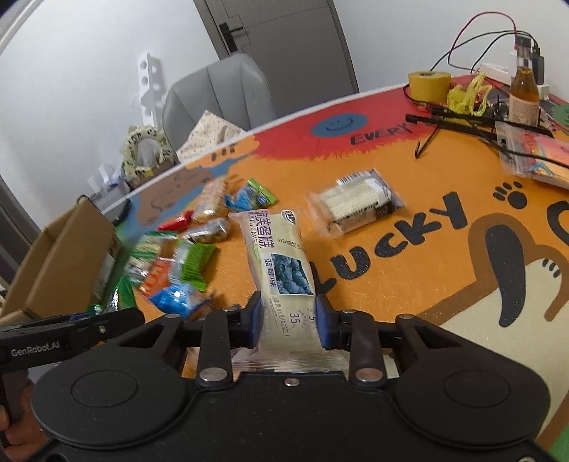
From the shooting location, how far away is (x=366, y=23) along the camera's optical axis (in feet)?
3.521

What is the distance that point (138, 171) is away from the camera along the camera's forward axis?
5.005 feet

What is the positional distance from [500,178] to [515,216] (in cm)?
5.8

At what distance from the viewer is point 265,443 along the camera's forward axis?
37 millimetres

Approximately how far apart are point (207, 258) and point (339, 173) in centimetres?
17.3

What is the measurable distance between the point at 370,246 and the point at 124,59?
201.5 centimetres

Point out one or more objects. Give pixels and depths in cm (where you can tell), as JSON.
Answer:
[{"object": "brown glass bottle", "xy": [523, 96]}, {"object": "clear-wrapped white snack", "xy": [356, 203]}, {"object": "long white cake packet", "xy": [277, 256], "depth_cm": 14.5}, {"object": "yellow tape roll", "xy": [429, 85], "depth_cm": 33.8}]

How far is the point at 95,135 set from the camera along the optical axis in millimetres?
1536

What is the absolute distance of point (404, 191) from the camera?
0.244 meters

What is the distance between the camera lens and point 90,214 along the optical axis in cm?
29.1

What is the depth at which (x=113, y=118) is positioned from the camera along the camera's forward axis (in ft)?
4.937

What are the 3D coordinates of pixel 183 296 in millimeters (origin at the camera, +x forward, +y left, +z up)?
(197, 87, -50)

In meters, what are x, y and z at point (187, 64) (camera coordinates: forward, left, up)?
(1.421, 0.711, 1.152)

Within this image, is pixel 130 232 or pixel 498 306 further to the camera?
pixel 130 232

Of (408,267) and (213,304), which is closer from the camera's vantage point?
(408,267)

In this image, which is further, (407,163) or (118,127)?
(118,127)

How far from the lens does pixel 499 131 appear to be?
0.764 feet

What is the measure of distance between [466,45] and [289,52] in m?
1.300
